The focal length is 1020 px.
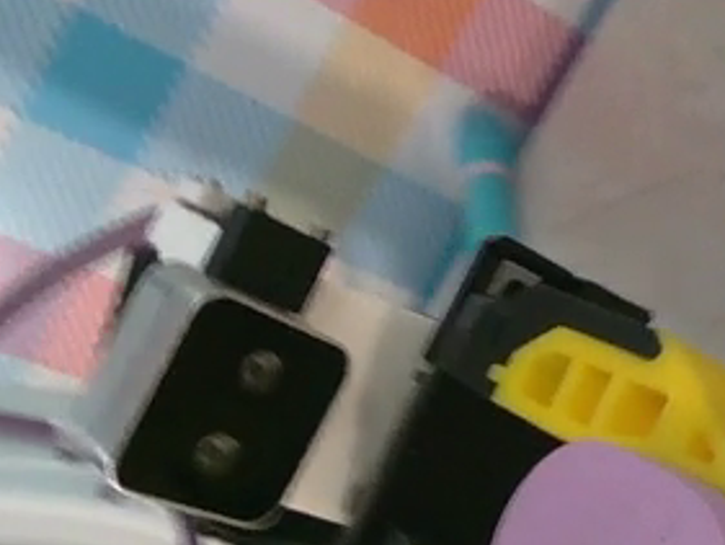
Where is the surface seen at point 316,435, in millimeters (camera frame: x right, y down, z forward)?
(-9, 33, 209)

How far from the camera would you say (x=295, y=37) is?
0.766m

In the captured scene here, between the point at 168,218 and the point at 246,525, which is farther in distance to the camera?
the point at 168,218

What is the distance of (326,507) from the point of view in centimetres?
23.9

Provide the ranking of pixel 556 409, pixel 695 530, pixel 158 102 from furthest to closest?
1. pixel 158 102
2. pixel 556 409
3. pixel 695 530

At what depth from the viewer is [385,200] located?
2.743 feet

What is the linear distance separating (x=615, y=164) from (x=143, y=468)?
0.541 metres

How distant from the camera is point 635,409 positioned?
17.8 centimetres

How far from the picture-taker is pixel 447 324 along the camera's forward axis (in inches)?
9.34

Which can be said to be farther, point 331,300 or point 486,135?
point 486,135

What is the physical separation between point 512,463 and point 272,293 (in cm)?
6.6

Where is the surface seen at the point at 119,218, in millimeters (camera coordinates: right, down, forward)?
(-180, -41, 782)

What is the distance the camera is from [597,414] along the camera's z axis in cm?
18.1

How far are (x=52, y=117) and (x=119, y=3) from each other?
9.4 cm

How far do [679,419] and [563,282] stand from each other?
0.235 feet

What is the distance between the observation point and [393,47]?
789 millimetres

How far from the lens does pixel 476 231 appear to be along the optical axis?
2.434ft

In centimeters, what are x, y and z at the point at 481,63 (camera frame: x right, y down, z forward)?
(9.7, -17.0, 81.3)

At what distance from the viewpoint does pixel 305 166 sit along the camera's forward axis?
0.806 meters

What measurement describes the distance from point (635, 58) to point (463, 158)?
159 millimetres

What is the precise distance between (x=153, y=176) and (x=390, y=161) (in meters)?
0.186

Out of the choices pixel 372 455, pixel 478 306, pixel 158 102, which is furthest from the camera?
pixel 158 102
